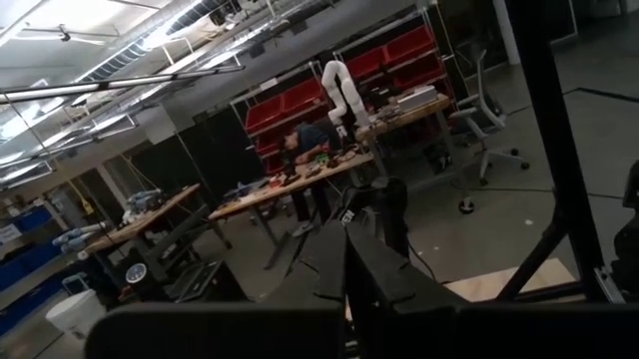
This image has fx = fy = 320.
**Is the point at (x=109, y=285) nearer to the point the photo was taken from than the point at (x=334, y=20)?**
yes

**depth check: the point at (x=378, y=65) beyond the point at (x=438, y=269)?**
yes

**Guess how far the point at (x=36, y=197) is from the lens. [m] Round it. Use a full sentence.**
The camera is separated from the point at (x=36, y=197) by 4.6 m.

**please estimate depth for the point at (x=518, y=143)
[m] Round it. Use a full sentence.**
The z-distance from the camera to the point at (x=518, y=143) is 3.4 m.

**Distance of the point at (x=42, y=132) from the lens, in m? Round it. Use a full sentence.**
Measured from the camera, the point at (x=42, y=132) is 4.7 m away.

